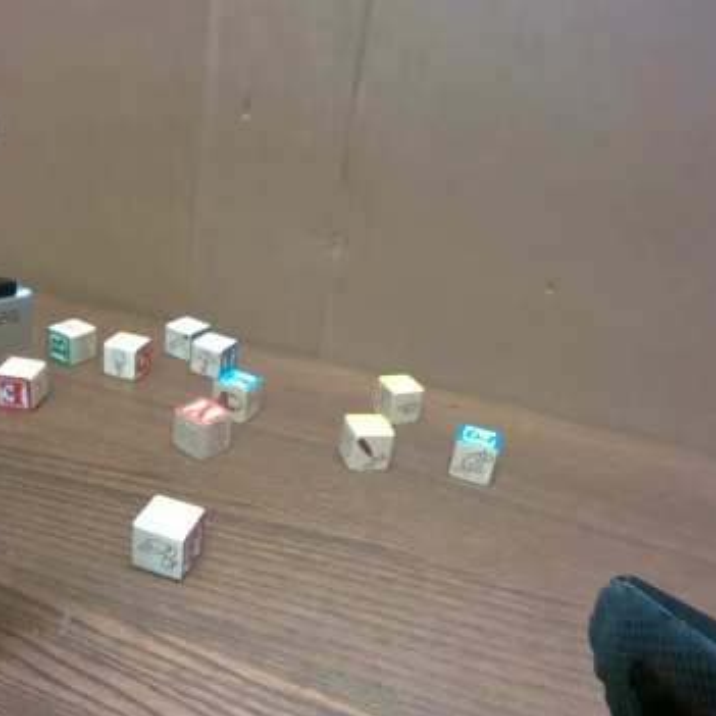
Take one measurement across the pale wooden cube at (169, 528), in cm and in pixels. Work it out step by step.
Real span ≈ 3.9 cm
Endpoints: (156, 571), (178, 501)
Apparent span = √((178 − 156)² + (571 − 501)²) = 73 px
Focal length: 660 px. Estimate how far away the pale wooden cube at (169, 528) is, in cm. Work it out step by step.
Depth = focal length × real span / apparent span = 660 × 3.9 / 73 = 35.3 cm
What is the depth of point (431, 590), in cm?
37.5
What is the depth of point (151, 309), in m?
0.713
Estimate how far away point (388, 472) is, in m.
0.483
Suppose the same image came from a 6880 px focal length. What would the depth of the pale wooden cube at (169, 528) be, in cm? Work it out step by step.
Depth = focal length × real span / apparent span = 6880 × 3.9 / 73 = 367.6 cm
